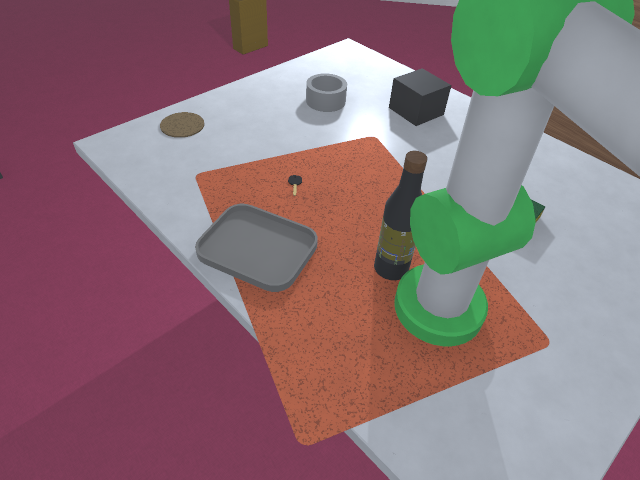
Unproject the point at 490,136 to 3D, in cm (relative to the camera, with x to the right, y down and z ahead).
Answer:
(17.7, -10.7, 50.2)

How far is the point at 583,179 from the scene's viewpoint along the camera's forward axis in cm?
102.4

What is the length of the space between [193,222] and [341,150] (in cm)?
36.7

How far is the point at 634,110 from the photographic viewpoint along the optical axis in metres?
0.361

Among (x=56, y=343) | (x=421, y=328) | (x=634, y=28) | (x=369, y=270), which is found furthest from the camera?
(x=56, y=343)

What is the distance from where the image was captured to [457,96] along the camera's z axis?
124.3 cm

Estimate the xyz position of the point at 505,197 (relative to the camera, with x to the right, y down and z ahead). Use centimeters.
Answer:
(21.2, -4.9, 55.2)

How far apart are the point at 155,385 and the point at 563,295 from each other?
1122mm

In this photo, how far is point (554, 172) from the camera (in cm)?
103.6

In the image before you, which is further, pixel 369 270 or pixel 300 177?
pixel 300 177

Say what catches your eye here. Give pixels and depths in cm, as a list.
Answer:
- bottle (398, 221): 71.5 cm
- tray (257, 247): 84.4 cm

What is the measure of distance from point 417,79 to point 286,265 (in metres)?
0.596

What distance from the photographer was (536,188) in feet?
3.268

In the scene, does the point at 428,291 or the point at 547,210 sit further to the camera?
the point at 547,210

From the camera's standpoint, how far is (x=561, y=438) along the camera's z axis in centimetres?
63.6

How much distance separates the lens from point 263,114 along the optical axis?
45.08 inches

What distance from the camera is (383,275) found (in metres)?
0.808

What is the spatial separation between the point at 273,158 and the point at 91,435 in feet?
2.992
